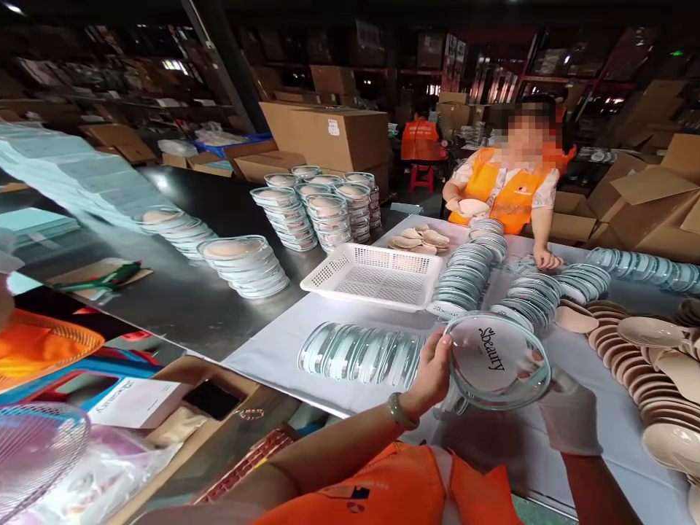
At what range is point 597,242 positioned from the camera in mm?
1428

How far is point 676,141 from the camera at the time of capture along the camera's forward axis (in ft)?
2.810

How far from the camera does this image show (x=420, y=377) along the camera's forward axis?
1.008 ft

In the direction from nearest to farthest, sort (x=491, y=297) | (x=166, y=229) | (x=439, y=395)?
1. (x=439, y=395)
2. (x=491, y=297)
3. (x=166, y=229)

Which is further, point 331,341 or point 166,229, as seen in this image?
point 166,229

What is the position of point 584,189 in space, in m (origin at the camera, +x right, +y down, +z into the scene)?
(3.259, -1.411, 2.454)

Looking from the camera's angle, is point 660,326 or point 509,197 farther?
point 509,197

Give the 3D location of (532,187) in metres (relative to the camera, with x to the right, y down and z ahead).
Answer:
(0.741, -0.423, 0.789)

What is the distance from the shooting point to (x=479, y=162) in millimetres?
914

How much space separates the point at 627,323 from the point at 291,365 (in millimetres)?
905

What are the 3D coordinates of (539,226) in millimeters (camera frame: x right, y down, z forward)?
(775, -206, 784)

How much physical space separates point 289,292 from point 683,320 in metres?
1.404

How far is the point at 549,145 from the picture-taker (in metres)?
1.816

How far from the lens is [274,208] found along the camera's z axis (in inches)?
40.96

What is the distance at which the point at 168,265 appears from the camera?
1401mm

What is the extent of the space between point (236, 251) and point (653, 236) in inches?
79.89

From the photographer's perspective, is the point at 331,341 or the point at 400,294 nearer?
the point at 331,341

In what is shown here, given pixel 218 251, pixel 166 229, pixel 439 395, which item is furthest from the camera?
pixel 166 229

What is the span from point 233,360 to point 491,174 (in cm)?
126.4

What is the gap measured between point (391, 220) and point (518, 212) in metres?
0.736

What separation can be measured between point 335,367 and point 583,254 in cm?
121.6

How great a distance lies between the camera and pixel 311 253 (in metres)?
1.259

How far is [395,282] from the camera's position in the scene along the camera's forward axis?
2.939 ft
